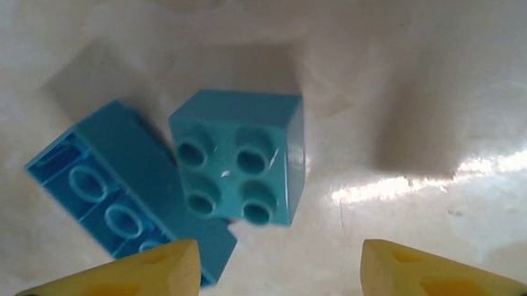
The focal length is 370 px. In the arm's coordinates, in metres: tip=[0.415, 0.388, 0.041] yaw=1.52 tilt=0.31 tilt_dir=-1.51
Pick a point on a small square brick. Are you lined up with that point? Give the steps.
Small square brick: pixel (242, 157)
Spot straight below the gripper: (299, 207)
Gap right in the picture ≈ -0.011 m
Gap up in the picture ≈ 0.023 m
Picture right, in the arm's axes = (cos(yaw), sin(yaw)) = (cos(1.52), sin(1.52)) = (0.051, 0.999)
Picture up, in the arm's axes = (-sin(yaw), cos(yaw)) = (-0.999, 0.051)
Move = gap right · picture right + gap up · picture up = -0.011 · (0.051, 0.999) + 0.023 · (-0.999, 0.051) = (-0.024, -0.010) m
Goal = tip + move = (0.415, 0.388) + (-0.024, -0.010) = (0.391, 0.378) m
Distance to move = √((-0.024)² + (-0.010)²) = 0.026 m
Lined up (within 0.02 m)? 0.026 ≥ 0.02, so no
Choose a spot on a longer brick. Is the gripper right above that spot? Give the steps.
Longer brick: pixel (112, 190)
Spot straight below the gripper: (299, 207)
Gap right in the picture ≈ -0.055 m
Gap up in the picture ≈ 0.004 m
Picture right, in the arm's axes = (cos(yaw), sin(yaw)) = (cos(1.52), sin(1.52)) = (0.051, 0.999)
Picture up, in the arm's axes = (-sin(yaw), cos(yaw)) = (-0.999, 0.051)
Move = gap right · picture right + gap up · picture up = -0.055 · (0.051, 0.999) + 0.004 · (-0.999, 0.051) = (-0.007, -0.055) m
Goal = tip + move = (0.415, 0.388) + (-0.007, -0.055) = (0.408, 0.333) m
Distance to move = √((-0.007)² + (-0.055)²) = 0.055 m
Lined up (within 0.02 m)? 0.055 ≥ 0.02, so no
